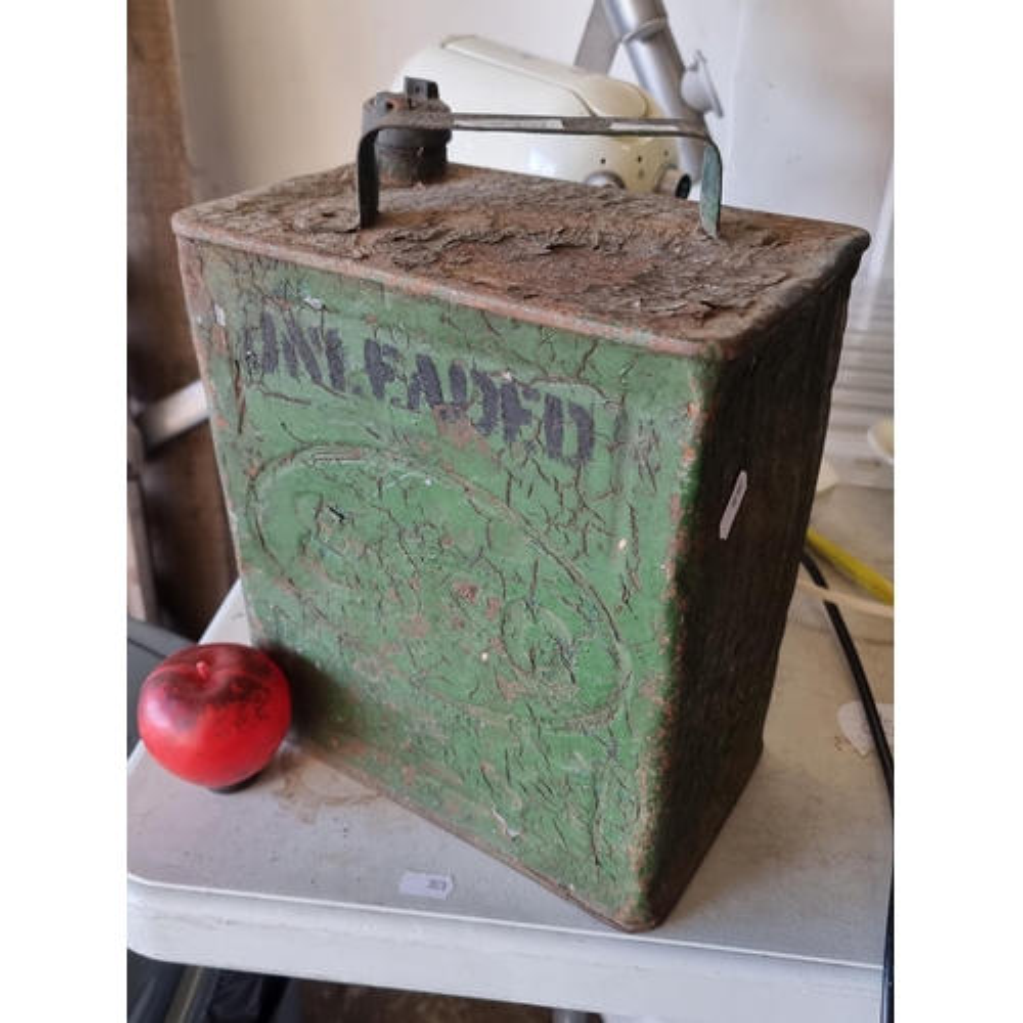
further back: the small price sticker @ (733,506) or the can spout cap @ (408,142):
The can spout cap.
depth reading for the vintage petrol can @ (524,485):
61 cm.
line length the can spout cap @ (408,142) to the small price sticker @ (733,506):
24 cm.
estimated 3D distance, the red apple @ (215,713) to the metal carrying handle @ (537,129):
30 cm.
